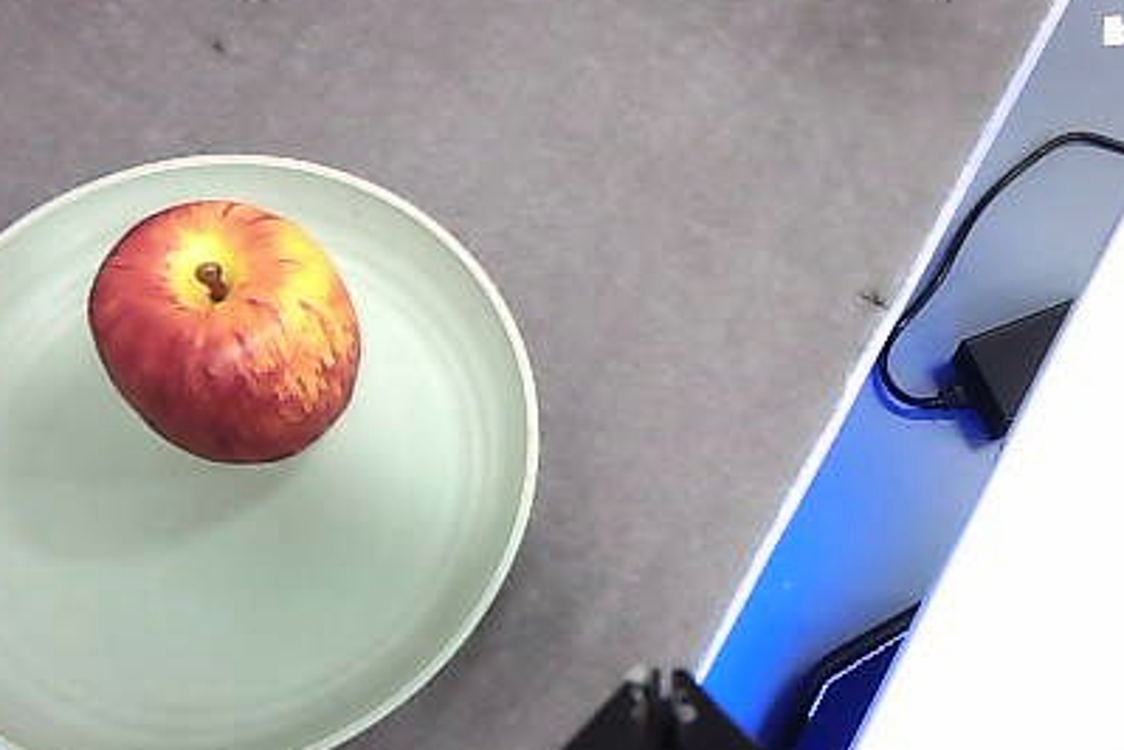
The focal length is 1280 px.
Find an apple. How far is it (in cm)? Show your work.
Pixel: (223, 320)
Opposite edges: (130, 230), (327, 427)
Size in pixels = sqrt((327 - 130)^2 + (427 - 230)^2) = 279 px
True size ≈ 7.6 cm
Distance = focal length * true size / size in pixels = 1280 * 7.6 / 279 = 34.9 cm
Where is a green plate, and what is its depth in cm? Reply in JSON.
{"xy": [142, 616], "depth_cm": 38.9}
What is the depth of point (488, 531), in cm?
39.3
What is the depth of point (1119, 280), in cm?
43.7
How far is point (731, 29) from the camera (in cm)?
47.2
